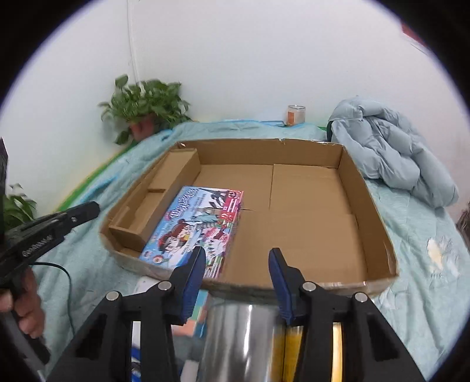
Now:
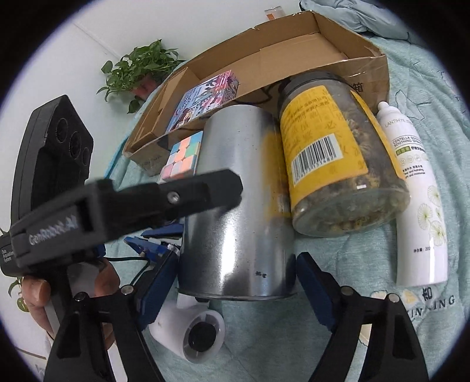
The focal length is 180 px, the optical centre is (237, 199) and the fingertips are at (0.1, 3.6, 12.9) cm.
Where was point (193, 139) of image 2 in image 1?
[198, 301]
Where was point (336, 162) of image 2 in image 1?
out of view
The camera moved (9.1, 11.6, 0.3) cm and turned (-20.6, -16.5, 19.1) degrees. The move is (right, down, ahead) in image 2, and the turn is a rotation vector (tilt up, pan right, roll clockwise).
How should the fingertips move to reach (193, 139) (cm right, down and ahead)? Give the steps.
In image 1: (198, 301)
Lens distortion: too large to triangulate
Estimated depth ≈ 19.8 cm
Right of the camera ≈ -5.2 cm
Down from the camera ≈ -7.1 cm
Offset = (right, down, depth) - fingertips = (-5.2, -7.1, 19.8) - (0.1, 3.6, 12.9) = (-5.3, -10.7, 6.9) cm
Between the fingers? no
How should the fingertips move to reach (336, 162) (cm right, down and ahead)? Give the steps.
In image 1: out of view, so can't triangulate
Estimated depth ≈ 8.1 cm
Right of the camera ≈ 5.1 cm
Down from the camera ≈ -1.9 cm
Offset = (right, down, depth) - fingertips = (5.1, -1.9, 8.1) - (0.1, 3.6, 12.9) = (5.0, -5.5, -4.8) cm
Between the fingers? no
